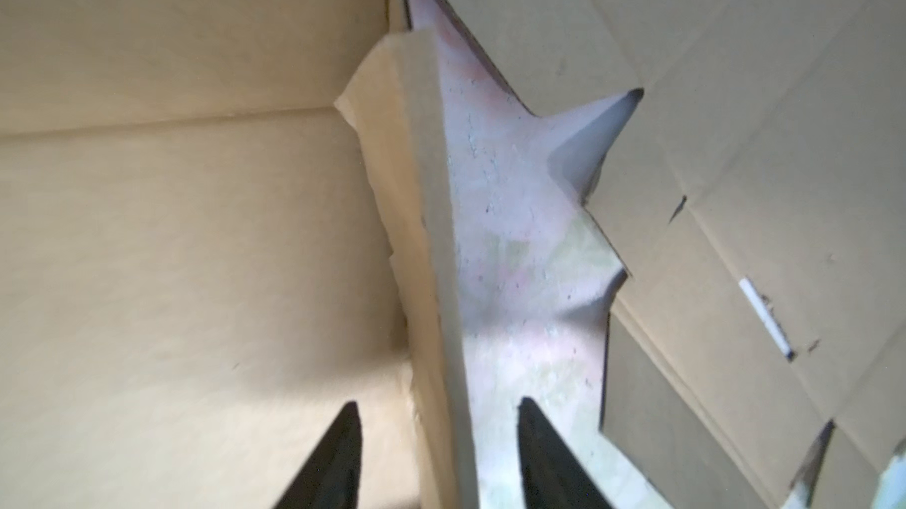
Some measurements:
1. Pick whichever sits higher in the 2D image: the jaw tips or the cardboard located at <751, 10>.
the cardboard located at <751, 10>
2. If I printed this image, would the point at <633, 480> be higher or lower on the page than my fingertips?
lower
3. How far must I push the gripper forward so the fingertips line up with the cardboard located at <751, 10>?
roughly 0.103m
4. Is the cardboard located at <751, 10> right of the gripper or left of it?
right
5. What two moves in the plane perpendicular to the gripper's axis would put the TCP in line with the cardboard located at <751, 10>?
right 0.136m; up 0.099m
